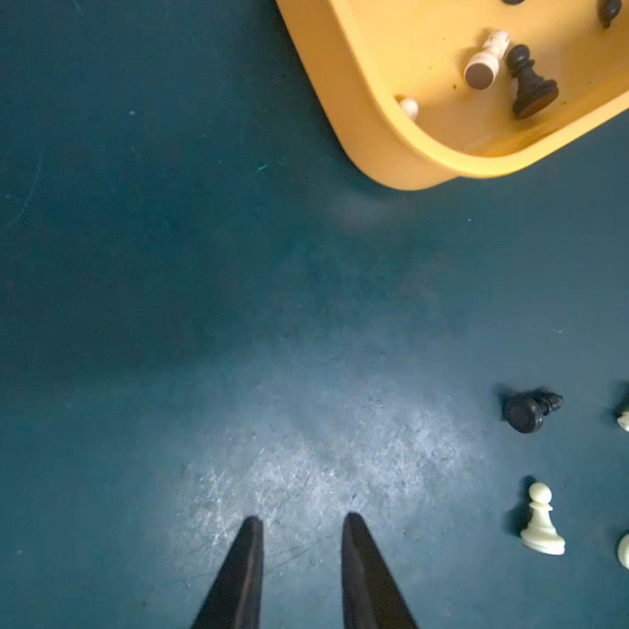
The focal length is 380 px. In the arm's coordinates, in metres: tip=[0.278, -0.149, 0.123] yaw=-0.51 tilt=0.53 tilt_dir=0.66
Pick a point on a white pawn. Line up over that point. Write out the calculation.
White pawn: pixel (541, 538)
Spot straight below the gripper: (255, 435)
Error right in the image: about 0.175 m
Error up in the image: about -0.067 m
Image right, in the arm's axes = (cos(yaw), sin(yaw)) = (cos(-0.51), sin(-0.51)) = (0.873, -0.488)
Image up, in the arm's axes = (-sin(yaw), cos(yaw)) = (0.488, 0.873)
Move = error right * image right + error up * image up = 0.175 * (0.873, -0.488) + (-0.067) * (0.488, 0.873) = (0.120, -0.144) m
Goal = tip + move = (0.278, -0.149) + (0.120, -0.144) = (0.398, -0.293) m
Distance to move = sqrt(0.120^2 + (-0.144)^2) = 0.187 m
Already lined up (within 0.02 m)? 0.187 >= 0.02, so no
